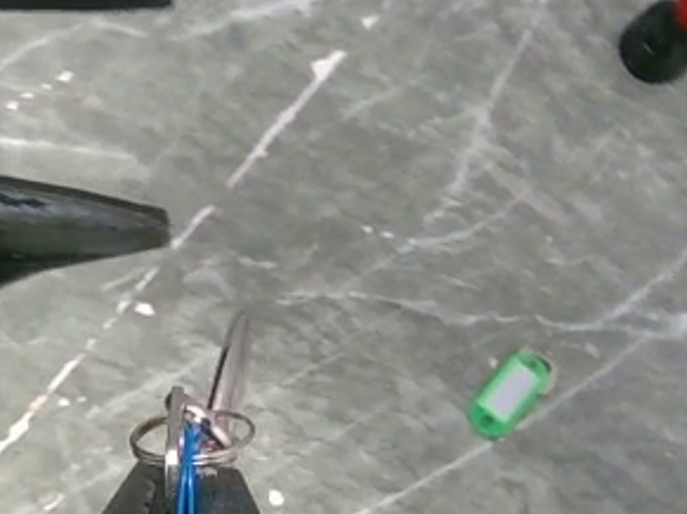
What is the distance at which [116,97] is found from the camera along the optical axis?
1.569 feet

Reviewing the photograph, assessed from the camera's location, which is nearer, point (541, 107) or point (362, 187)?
point (362, 187)

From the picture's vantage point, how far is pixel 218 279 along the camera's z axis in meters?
0.462

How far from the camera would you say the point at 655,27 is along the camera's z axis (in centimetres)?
52.8

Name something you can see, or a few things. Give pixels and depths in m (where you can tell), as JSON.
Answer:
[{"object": "blue key", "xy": [187, 501], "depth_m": 0.119}, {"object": "keyring", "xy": [225, 376]}]

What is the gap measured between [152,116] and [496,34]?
19.5 cm

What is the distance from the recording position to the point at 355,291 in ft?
1.561

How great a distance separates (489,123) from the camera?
520 mm

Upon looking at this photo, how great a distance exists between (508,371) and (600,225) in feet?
0.322

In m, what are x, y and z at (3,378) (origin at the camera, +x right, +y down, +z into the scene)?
(-0.162, 0.057, 0.425)

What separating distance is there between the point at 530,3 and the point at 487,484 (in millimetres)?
267

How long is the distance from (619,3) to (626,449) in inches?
9.84

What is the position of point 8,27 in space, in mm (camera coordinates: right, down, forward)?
(-173, -118, 476)

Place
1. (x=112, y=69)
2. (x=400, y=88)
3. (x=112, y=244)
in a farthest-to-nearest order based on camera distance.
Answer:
(x=400, y=88) → (x=112, y=69) → (x=112, y=244)

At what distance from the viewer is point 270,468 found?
1.445ft

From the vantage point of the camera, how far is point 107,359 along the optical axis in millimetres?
438

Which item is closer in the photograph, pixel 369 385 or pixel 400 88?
pixel 369 385

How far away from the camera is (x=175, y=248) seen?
0.462m
